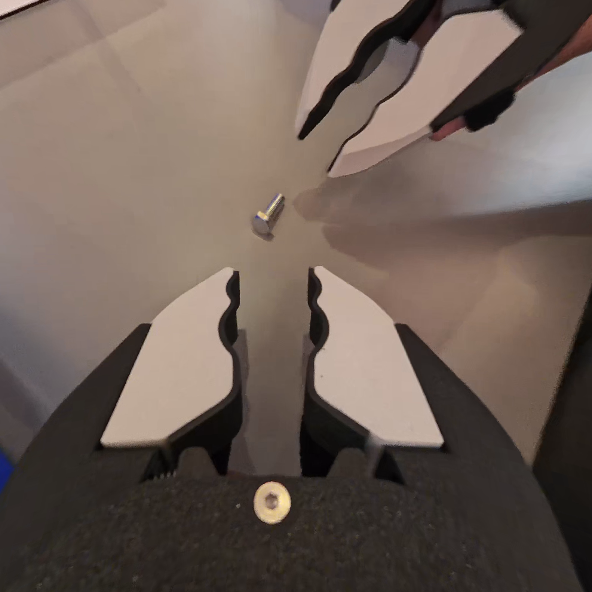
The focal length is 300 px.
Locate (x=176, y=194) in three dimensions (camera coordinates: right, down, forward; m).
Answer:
(-0.082, -0.069, 0.198)

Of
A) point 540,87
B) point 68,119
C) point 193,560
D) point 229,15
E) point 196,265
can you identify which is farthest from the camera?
point 540,87

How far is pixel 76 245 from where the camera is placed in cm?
17.3

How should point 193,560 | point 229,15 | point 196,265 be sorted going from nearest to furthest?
point 193,560, point 196,265, point 229,15

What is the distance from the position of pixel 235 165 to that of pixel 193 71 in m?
0.103

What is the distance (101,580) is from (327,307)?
8.0 centimetres

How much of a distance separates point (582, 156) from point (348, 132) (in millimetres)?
212

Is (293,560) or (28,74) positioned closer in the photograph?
(293,560)

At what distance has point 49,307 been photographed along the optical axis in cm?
15.9

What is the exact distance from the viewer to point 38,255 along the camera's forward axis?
167mm

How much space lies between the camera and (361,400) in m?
0.071

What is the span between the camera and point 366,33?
0.460 feet

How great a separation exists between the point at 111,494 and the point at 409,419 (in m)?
0.060

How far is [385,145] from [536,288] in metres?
0.155

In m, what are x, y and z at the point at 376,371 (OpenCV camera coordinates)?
(0.020, 0.019, 0.079)

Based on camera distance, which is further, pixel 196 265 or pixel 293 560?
pixel 196 265

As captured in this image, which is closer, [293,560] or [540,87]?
[293,560]

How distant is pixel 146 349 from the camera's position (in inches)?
3.18

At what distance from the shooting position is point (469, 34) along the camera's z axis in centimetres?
12.6

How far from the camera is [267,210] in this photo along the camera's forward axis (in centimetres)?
19.8

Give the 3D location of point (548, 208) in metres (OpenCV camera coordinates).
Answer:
(0.197, -0.069, 0.251)

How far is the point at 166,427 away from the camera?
6.3cm

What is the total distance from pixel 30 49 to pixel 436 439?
0.361 metres
